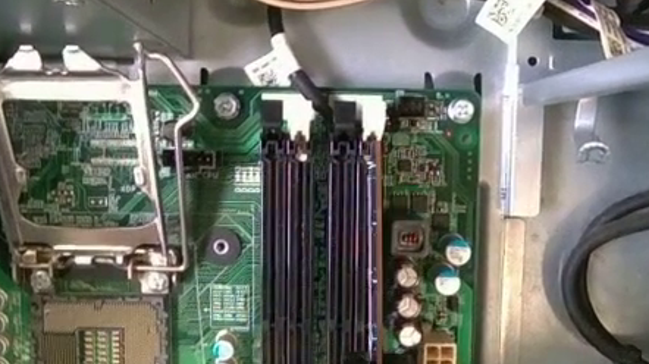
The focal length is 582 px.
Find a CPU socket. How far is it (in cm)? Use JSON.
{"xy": [103, 363], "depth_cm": 18.1}
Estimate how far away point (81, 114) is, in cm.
17.5
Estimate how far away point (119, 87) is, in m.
0.152
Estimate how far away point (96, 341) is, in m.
0.181
